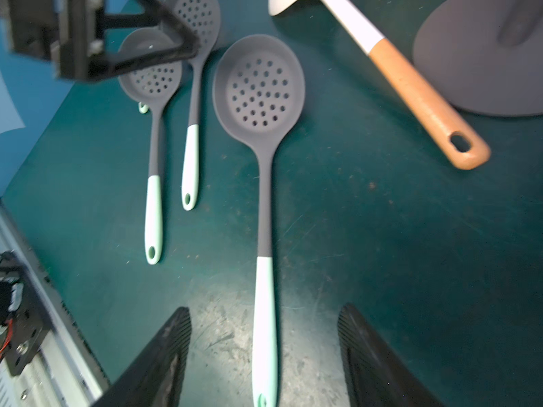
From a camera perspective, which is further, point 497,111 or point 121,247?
point 121,247

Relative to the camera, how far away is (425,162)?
200 mm

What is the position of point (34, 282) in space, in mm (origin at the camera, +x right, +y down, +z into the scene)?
(-360, 111, 328)

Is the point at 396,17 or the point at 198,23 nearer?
the point at 396,17

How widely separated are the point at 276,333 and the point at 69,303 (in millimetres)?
296

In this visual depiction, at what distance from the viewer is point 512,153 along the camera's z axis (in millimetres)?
183

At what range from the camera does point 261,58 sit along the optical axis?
0.783 feet

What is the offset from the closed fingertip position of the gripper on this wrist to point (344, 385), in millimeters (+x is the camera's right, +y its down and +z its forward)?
(59, 79, 81)

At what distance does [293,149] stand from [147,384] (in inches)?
8.54

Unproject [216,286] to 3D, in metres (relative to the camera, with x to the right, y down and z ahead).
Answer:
(-0.058, 0.078, 0.234)

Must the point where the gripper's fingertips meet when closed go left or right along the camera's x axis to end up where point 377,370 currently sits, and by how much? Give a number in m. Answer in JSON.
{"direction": "right", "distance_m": 0.036}

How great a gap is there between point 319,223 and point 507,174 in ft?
0.461

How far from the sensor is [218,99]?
0.827ft

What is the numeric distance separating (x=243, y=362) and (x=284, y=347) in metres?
0.040

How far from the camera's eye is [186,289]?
244 millimetres

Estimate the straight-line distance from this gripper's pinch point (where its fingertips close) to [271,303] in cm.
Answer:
11.3

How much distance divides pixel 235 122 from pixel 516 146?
242 millimetres

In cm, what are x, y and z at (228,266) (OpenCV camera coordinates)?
(-4.5, 5.9, 23.5)

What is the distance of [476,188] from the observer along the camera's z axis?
184 millimetres

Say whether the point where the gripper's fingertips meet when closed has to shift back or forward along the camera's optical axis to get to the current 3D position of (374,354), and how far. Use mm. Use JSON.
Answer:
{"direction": "back", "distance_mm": 25}

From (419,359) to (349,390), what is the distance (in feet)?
0.366

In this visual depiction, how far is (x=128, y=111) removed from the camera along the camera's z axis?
373 millimetres

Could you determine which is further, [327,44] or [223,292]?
[327,44]

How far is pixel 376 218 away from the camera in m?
0.201

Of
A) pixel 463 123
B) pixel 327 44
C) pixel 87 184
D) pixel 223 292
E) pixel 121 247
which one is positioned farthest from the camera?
pixel 87 184

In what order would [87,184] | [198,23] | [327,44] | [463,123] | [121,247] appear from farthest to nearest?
[87,184] > [198,23] > [121,247] > [327,44] > [463,123]

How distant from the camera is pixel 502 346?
0.158 m
